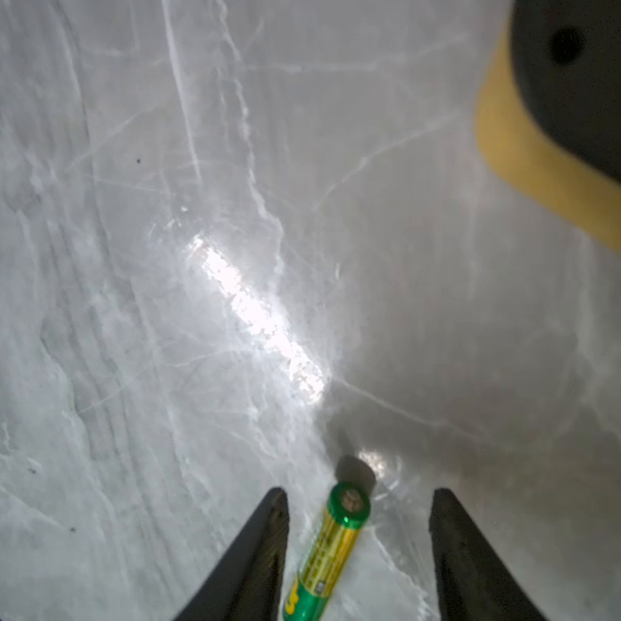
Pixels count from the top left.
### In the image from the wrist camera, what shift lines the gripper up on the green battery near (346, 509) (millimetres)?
Left: 4 mm, down: 14 mm.

